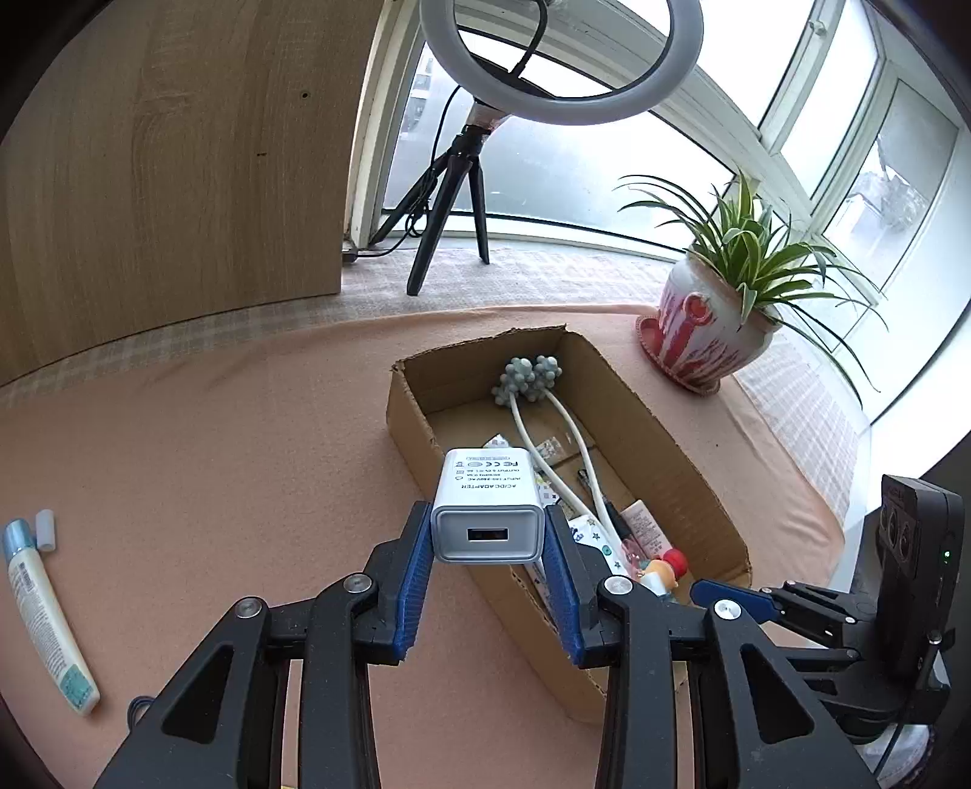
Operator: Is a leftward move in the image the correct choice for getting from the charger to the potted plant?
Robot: No.
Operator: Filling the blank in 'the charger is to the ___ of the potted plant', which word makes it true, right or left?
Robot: Left.
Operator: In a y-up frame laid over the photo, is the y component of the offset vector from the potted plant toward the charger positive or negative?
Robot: Negative.
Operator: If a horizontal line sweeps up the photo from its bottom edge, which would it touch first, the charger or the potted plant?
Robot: The charger.
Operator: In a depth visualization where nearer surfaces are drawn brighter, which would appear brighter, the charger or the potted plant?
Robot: The charger.
